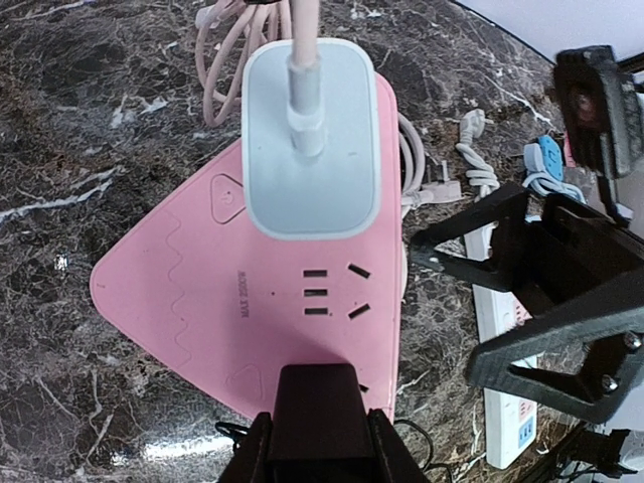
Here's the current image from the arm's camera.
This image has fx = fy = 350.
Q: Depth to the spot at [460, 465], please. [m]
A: 0.320 m
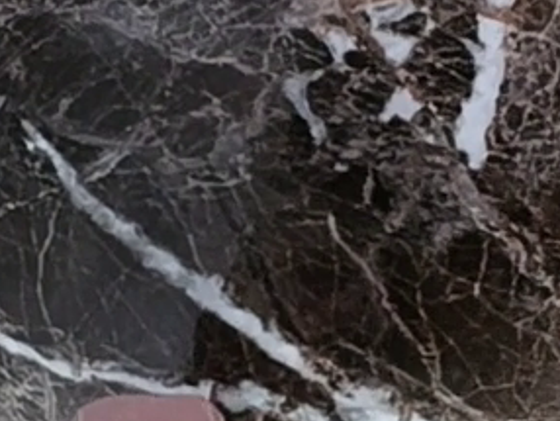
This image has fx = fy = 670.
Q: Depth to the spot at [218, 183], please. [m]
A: 0.127 m
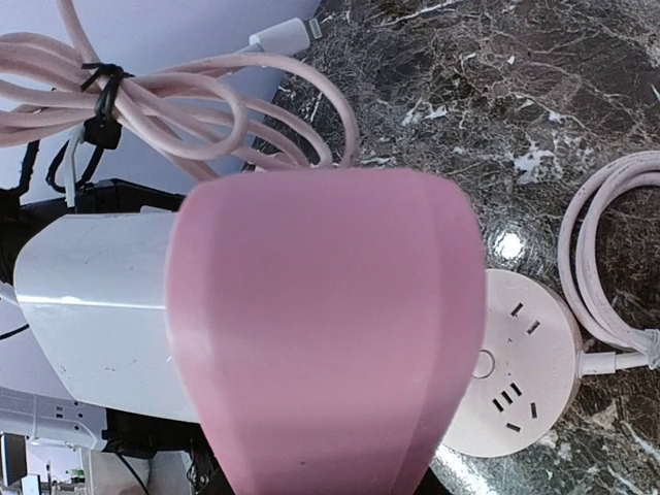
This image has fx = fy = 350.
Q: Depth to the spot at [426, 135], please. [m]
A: 0.255 m
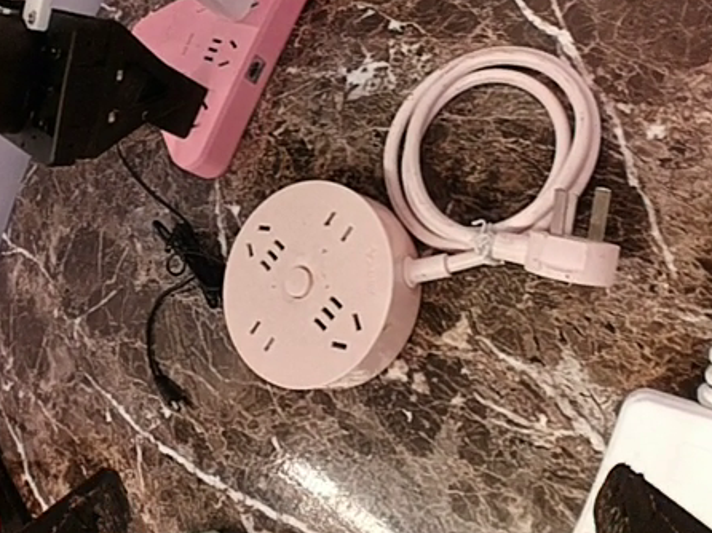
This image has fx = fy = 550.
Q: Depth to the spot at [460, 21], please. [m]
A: 0.265 m
